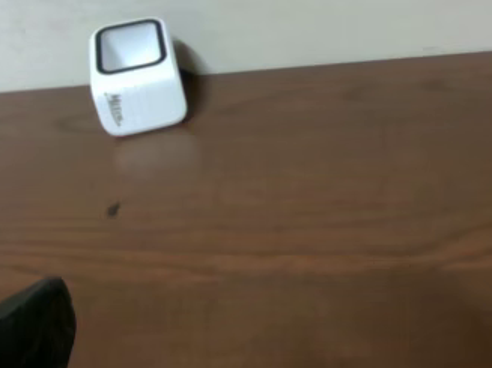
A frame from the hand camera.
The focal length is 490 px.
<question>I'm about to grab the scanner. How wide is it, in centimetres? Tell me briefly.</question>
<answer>Looks like 8.7 centimeters.</answer>
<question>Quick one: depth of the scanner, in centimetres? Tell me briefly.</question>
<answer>Roughly 48.2 centimeters from the viewpoint.</answer>
